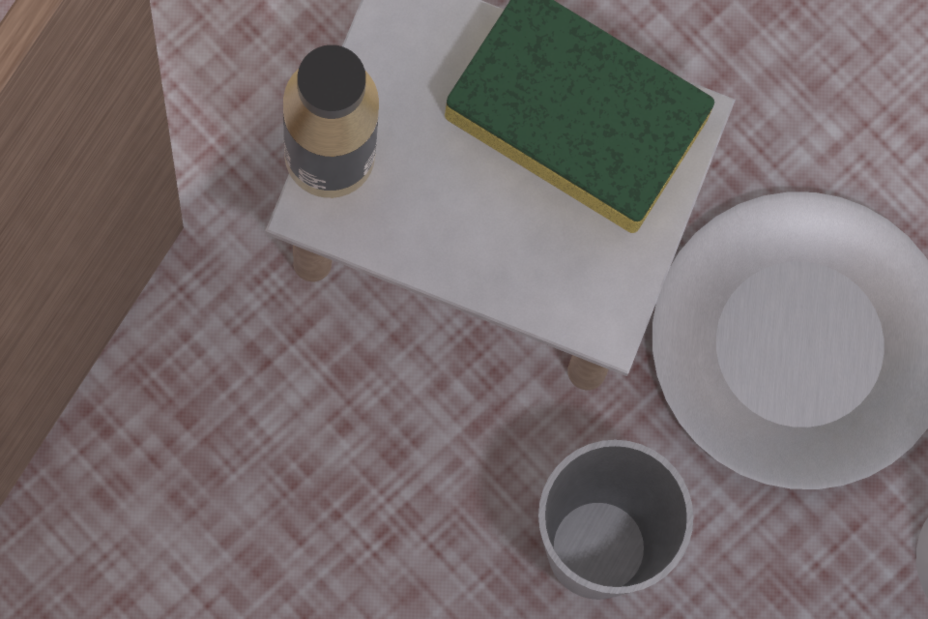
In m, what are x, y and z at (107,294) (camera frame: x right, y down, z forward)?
(-0.168, -0.007, 1.702)

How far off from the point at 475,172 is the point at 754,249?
0.556ft

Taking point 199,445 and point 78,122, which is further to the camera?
point 199,445

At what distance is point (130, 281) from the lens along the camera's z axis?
1.740m

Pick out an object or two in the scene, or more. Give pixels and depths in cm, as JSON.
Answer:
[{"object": "plate", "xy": [797, 340], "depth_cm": 179.5}, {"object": "cup", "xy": [614, 518], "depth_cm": 177.3}]

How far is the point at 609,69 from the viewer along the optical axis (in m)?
1.689

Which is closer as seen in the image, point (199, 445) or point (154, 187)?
point (154, 187)

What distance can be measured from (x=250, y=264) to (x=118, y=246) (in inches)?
5.90

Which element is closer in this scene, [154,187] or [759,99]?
[154,187]

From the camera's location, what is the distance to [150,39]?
1455 mm

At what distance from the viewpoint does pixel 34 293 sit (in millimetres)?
1534

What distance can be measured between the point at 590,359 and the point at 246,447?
19.1 centimetres

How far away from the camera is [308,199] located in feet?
5.583

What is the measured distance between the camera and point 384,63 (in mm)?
1717

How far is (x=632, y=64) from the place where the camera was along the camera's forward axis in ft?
5.545

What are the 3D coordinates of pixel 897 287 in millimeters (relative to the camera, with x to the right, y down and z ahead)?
(215, -11, 1796)

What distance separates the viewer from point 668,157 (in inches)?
66.21

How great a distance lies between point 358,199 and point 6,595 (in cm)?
26.2
